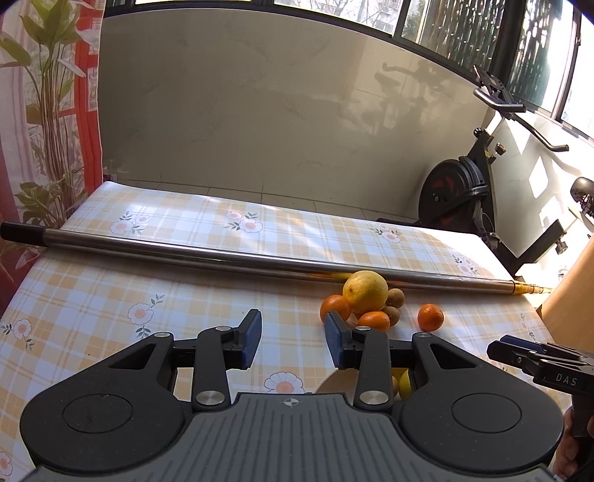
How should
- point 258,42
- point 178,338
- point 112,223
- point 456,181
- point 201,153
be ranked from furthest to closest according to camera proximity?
1. point 201,153
2. point 456,181
3. point 258,42
4. point 112,223
5. point 178,338

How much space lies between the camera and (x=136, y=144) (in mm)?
1276

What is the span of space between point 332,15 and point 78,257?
59.74 inches

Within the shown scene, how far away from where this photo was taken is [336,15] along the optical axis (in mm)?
1044

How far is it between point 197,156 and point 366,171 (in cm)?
93.1

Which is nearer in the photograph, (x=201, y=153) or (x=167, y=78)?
(x=167, y=78)

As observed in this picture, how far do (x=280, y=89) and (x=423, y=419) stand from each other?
4.620ft

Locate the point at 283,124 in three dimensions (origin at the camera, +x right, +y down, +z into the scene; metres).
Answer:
(-0.047, -0.636, 1.304)

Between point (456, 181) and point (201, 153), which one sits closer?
point (456, 181)

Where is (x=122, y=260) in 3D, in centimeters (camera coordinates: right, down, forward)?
(-23.2, 1.3, 33.0)

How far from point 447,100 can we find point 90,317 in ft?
5.70

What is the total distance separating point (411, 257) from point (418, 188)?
1280mm

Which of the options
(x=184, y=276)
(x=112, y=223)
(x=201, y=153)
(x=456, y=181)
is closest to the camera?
(x=184, y=276)

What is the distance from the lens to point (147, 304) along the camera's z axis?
29.1cm

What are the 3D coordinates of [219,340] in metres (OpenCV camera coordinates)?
(-0.026, 0.032, 0.093)

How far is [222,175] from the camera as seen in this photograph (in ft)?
4.75

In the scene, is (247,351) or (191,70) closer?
(247,351)

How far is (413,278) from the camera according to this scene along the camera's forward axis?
391 millimetres

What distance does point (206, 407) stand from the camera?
0.06m

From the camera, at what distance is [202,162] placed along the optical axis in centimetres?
139.1

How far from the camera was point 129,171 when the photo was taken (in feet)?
4.46

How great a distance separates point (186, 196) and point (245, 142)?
0.97m

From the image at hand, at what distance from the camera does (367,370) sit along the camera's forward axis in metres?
0.07
